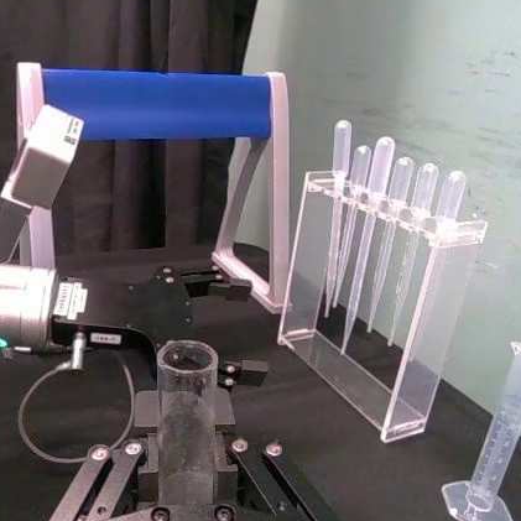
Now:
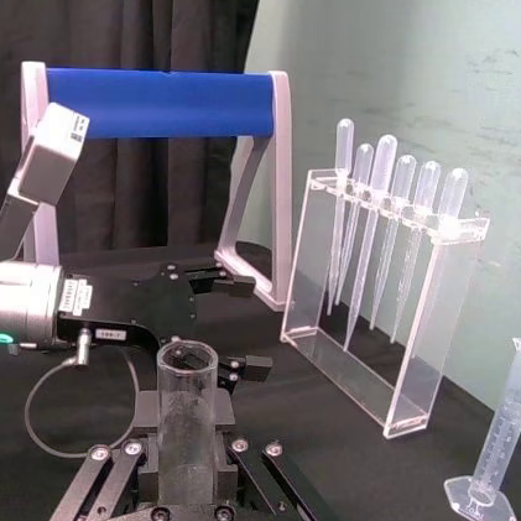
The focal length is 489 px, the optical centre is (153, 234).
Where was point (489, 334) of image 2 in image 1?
[487, 336]
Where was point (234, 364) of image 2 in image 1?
[230, 368]
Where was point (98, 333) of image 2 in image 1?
[93, 337]
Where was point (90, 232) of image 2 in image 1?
[88, 233]
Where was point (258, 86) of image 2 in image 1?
[255, 87]
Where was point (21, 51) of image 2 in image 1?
[19, 51]
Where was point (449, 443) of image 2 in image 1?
[447, 447]
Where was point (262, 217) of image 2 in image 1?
[260, 218]
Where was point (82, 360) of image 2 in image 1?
[76, 365]
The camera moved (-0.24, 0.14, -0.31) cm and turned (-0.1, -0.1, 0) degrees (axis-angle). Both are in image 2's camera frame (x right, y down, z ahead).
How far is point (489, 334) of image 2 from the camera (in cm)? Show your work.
Match in image 1: (487, 336)
Lens distortion: small
Without the rotation = (487, 336) rotated by (0.1, 0.1, 0) degrees = (488, 335)
Parallax in x = 488 − 489 = -1 px, too small to triangulate
Depth ≈ 73.8 cm
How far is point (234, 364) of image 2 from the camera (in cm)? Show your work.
Match in image 1: (230, 368)
Lens distortion: small
Without the rotation = (230, 368) rotated by (0.1, 0.1, 0) degrees = (231, 367)
Parallax in x = 231 − 234 = -3 px, too small to triangulate
Depth ≈ 32.7 cm
